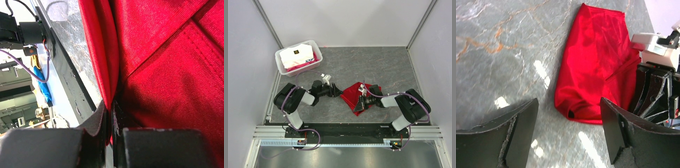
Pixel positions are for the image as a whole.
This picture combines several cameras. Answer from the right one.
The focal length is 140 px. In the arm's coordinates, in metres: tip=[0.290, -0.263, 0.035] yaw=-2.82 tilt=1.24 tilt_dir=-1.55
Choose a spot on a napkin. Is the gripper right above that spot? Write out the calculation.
Napkin: at (596, 66)
Going straight down, the gripper lands at: (555, 103)
Offset right in the image ≈ 0.078 m
Offset up in the image ≈ 0.066 m
Image right, in the arm's axes = (cos(yaw), sin(yaw)) = (cos(-2.82), sin(-2.82)) = (-0.949, -0.316)
Image up, in the arm's axes = (-sin(yaw), cos(yaw)) = (0.316, -0.949)
Move = offset right × image right + offset up × image up = 0.078 × (-0.949, -0.316) + 0.066 × (0.316, -0.949) = (-0.053, -0.087) m
New position = tip + move = (0.290, -0.263) + (-0.053, -0.087) = (0.237, -0.350) m
Distance to move = √((-0.053)² + (-0.087)²) = 0.102 m
Lined up (within 0.02 m)? 0.102 ≥ 0.02, so no
